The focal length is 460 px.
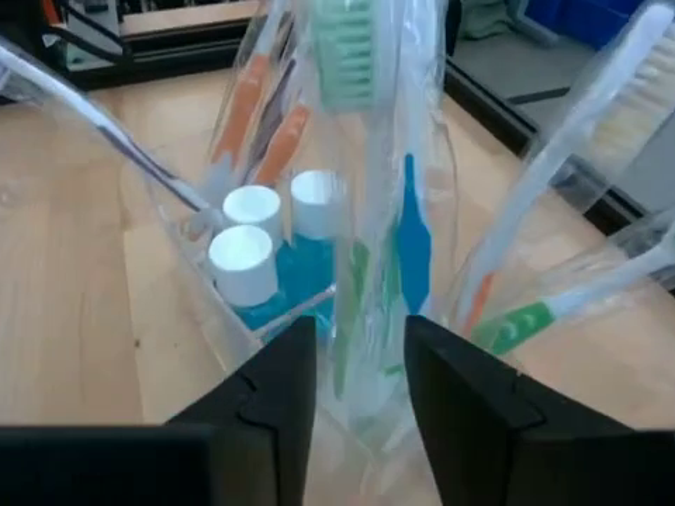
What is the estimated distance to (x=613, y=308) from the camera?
26.1 centimetres

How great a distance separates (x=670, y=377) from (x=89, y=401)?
0.29m

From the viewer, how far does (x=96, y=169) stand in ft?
1.11

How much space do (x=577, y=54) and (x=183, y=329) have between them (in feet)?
9.33

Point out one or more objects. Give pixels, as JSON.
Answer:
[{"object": "green-headed toothbrush", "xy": [359, 302]}]

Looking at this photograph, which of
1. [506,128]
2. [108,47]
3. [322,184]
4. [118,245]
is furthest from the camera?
[108,47]

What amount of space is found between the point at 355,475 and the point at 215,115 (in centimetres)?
31.6

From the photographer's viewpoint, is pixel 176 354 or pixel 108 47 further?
pixel 108 47

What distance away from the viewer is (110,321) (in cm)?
24.7

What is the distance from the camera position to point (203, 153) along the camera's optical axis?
357 mm

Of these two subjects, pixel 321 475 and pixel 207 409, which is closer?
pixel 207 409

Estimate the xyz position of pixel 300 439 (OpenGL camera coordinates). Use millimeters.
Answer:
(-6, -32, -77)

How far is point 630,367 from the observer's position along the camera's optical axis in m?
0.24

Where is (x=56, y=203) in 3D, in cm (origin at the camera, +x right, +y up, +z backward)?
(-20.0, 3.5, -31.1)

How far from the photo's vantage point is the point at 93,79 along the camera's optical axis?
0.41m

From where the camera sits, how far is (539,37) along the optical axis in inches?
100.35

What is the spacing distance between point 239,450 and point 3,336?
26.3cm

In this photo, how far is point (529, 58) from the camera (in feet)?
7.99
